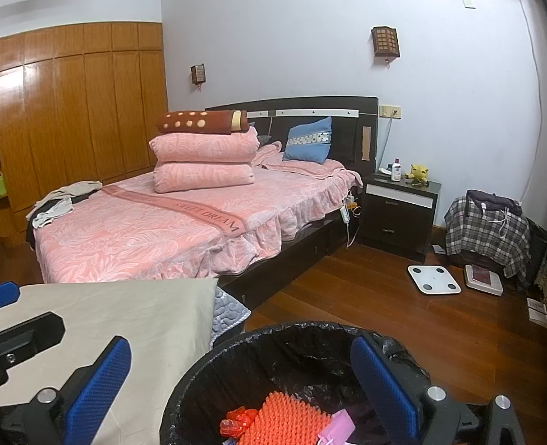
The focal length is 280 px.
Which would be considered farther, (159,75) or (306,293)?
(159,75)

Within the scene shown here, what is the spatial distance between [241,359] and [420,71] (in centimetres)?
211.6

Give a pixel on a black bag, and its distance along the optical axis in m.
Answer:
(299,352), 0.411 m

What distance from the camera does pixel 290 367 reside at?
0.413 metres

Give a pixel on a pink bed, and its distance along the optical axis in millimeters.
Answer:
(160, 229), 1007 millimeters

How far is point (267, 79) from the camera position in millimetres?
2408

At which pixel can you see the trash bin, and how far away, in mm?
[196,383], 312 mm

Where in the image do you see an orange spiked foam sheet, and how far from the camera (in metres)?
(275, 437), 0.271 metres

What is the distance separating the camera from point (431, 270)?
150.5 centimetres

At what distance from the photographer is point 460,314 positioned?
1119 mm

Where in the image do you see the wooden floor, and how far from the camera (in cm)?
(419, 323), 110.3 cm

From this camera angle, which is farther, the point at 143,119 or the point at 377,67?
the point at 143,119

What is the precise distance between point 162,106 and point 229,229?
320.2cm

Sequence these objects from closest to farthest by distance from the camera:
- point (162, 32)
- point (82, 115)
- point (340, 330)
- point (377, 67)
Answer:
point (340, 330) < point (377, 67) < point (82, 115) < point (162, 32)

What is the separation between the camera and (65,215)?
51.55 inches

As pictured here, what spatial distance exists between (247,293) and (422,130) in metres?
1.658

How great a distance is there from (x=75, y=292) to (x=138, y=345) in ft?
0.970

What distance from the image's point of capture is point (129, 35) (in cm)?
268.7

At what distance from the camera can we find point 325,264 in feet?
5.355

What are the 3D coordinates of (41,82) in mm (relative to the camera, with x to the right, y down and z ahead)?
(-2520, -1748, 1981)

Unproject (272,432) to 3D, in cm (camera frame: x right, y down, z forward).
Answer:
(0.7, 26.6, 27.7)

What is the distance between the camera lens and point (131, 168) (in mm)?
3266
